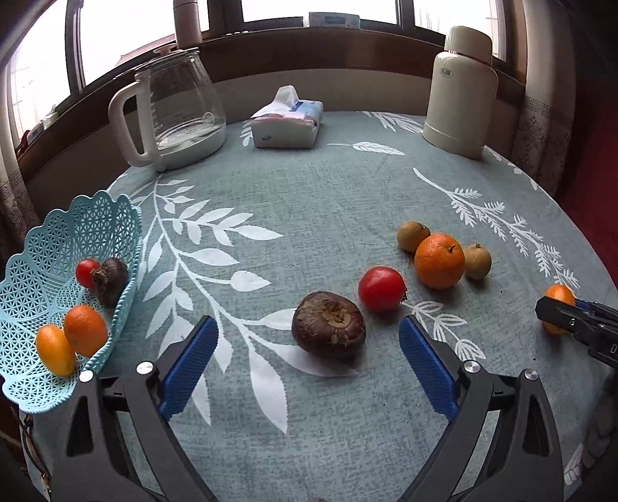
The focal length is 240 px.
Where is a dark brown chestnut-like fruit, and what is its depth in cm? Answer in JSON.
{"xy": [328, 325], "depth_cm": 11.9}
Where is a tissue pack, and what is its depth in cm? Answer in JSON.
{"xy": [287, 124], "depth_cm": 29.9}
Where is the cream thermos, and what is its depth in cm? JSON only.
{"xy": [460, 91], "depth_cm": 25.5}
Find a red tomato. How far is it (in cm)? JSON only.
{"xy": [381, 289], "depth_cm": 13.5}
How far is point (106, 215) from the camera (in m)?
0.173
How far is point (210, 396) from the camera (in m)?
0.111
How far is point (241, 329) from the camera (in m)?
0.142
